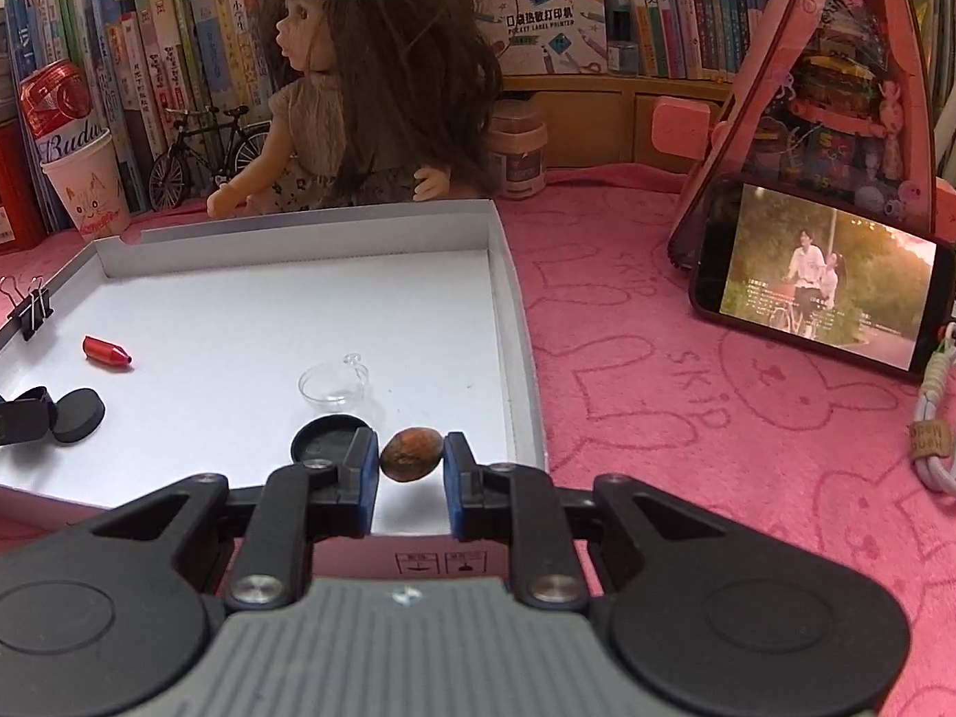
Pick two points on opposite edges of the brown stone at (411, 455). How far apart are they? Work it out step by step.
True span ≈ 1.6 cm
Edge pixels: (411, 427), (411, 481)
Span in the image = 481 - 427 = 54 px
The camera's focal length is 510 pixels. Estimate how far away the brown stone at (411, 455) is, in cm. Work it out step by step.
Depth = focal length · true span / span in the image = 510 · 1.6 / 54 = 15.1 cm
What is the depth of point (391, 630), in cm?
5.0
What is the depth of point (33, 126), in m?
0.35
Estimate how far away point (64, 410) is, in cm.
22.0
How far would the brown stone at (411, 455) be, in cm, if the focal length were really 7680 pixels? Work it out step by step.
Depth = focal length · true span / span in the image = 7680 · 1.6 / 54 = 227.6 cm
